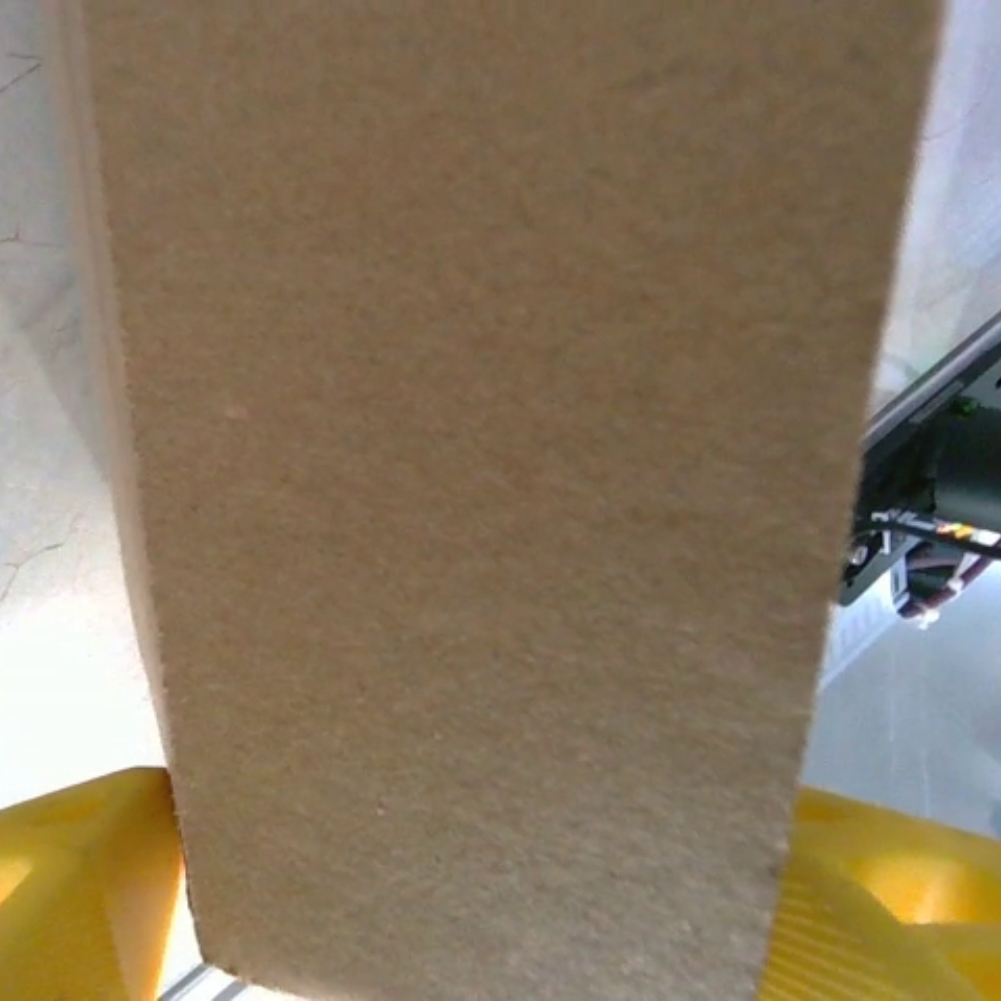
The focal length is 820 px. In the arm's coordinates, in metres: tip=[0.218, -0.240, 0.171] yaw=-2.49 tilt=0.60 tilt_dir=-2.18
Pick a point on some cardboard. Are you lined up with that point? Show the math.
Cardboard: pixel (491, 301)
Going straight down, the gripper lands at: (432, 813)
Offset right in the image: about -0.011 m (measured in the arm's xy plane; from this camera angle, the point appears right of the landing spot)
Offset up in the image: about 0.057 m
Image right, in the arm's axes = (cos(yaw), sin(yaw)) = (cos(-2.49), sin(-2.49)) = (-0.795, -0.606)
Image up, in the arm's axes = (-sin(yaw), cos(yaw)) = (0.606, -0.795)
Move = offset right * image right + offset up * image up = -0.011 * (-0.795, -0.606) + 0.057 * (0.606, -0.795) = (0.043, -0.039) m
New position = tip + move = (0.218, -0.240) + (0.043, -0.039) = (0.261, -0.279) m
Distance to move = sqrt(0.043^2 + (-0.039)^2) = 0.058 m
Lined up (within 0.02 m)? 0.058 >= 0.02, so no
